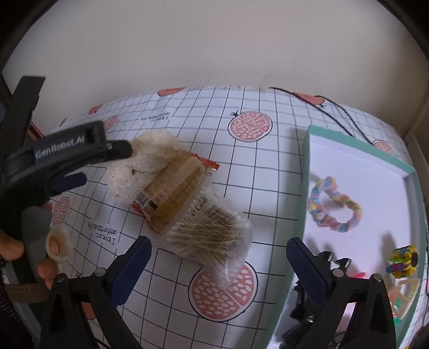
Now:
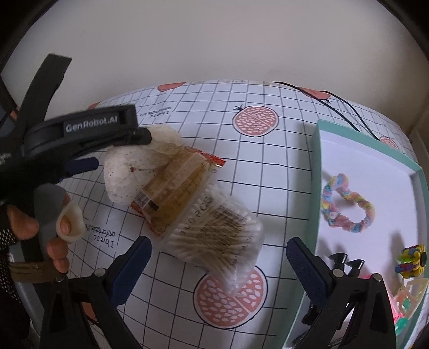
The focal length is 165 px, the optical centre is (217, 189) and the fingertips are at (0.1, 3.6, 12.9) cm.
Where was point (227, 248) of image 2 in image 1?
[219, 244]
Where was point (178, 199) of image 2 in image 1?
[175, 200]
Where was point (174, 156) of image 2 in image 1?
[172, 159]
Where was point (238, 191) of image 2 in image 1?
[231, 193]
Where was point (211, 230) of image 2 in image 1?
[204, 227]
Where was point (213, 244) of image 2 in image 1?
[206, 241]
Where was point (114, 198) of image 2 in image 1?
[116, 198]
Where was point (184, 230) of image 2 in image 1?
[180, 227]
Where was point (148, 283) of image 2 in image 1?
[147, 278]
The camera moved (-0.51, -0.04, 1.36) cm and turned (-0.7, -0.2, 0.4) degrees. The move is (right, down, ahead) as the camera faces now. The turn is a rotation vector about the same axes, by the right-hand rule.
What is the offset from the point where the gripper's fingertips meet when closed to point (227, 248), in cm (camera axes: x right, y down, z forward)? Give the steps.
Match in image 1: (219, 244)
Lens distortion: small
Corrected for the turn = (219, 244) rotated by (0.7, 0.2, -0.4) degrees = (220, 242)
Shift in x = 220 - 227 = -7 px, too small to triangulate
Depth: about 11.2 cm
Right of the camera: about 0.7 cm
Down from the camera: about 4.2 cm
From the fingertips = (right, down, depth) - fingertips = (0.7, 4.2, 11.2) - (0.1, 3.6, 12.9) = (0.6, 0.6, -1.7) cm
Would closing now pinch that exact spot? yes
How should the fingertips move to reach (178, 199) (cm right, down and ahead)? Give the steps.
Match in image 1: (175, 200)
Lens distortion: small
Corrected for the turn = (175, 200) rotated by (0.7, 0.2, -0.4) degrees = (176, 198)
Shift in x = 176 - 178 = -2 px, too small to triangulate
Depth: about 15.2 cm
Right of the camera = (x - centre x) * depth / focal length = (178 - 217) * 15.2 / 165 = -3.6 cm
Down from the camera = (y - centre y) * depth / focal length = (199 - 189) * 15.2 / 165 = 0.9 cm
From the fingertips = (right, down, depth) - fingertips = (-3.6, 0.9, 15.2) - (0.1, 3.6, 12.9) = (-3.7, -2.7, 2.3) cm
Would closing now pinch that exact spot? no
